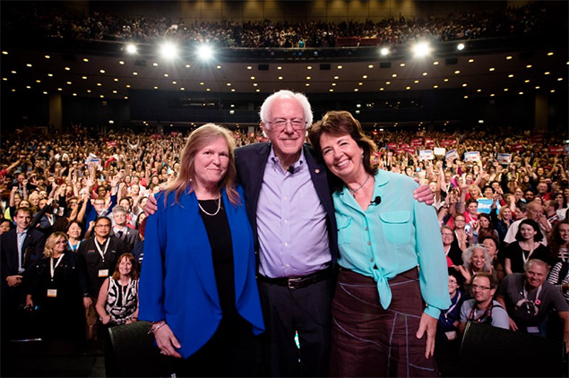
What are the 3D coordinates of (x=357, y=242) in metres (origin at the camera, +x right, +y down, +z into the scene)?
(0.35, 0.26, 1.65)

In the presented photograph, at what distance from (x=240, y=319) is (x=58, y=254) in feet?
10.3

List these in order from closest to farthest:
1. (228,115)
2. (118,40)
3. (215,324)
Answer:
1. (215,324)
2. (118,40)
3. (228,115)

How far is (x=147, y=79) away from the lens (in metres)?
18.8

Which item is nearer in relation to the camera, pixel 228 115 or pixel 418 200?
pixel 418 200

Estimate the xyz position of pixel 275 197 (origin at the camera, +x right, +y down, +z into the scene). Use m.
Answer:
(-0.05, 0.05, 1.79)

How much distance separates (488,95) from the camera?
21703mm

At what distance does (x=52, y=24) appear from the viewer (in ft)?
49.1

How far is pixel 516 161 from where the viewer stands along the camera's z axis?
952 cm

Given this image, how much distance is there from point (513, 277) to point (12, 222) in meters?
6.54

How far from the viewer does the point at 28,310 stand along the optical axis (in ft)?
12.3

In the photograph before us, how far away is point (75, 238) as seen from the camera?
170 inches

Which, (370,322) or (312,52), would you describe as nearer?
(370,322)

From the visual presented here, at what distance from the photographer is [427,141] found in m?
14.2

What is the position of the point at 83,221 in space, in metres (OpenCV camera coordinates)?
(-3.25, 0.53, 5.49)

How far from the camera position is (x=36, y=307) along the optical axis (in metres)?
3.78

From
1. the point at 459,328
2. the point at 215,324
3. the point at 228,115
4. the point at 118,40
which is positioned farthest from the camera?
the point at 228,115

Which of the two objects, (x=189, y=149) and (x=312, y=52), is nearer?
(x=189, y=149)

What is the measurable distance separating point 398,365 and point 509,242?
4.10m

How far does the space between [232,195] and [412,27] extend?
63.4 ft

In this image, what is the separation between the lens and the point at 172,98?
2136 centimetres

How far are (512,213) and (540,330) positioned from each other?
9.50 feet

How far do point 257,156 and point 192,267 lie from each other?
698 millimetres
